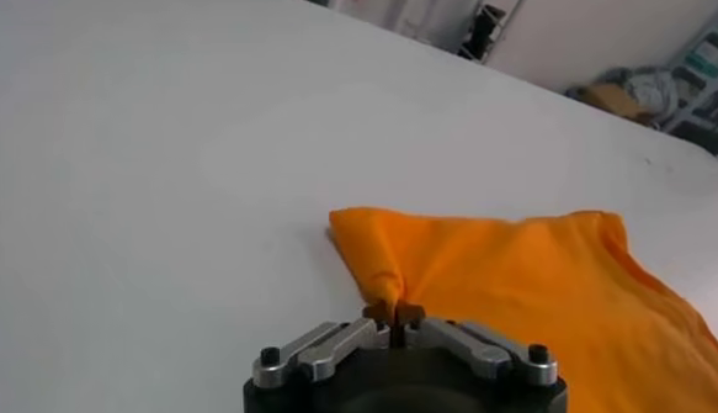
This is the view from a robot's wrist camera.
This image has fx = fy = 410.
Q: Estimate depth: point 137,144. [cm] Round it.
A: Around 24 cm.
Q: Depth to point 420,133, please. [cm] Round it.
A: Around 37 cm.
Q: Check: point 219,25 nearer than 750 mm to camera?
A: Yes.
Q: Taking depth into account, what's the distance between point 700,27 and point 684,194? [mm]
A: Around 2390 mm.
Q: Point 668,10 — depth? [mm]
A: Around 2077 mm.
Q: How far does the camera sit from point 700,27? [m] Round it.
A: Around 2.18 m.
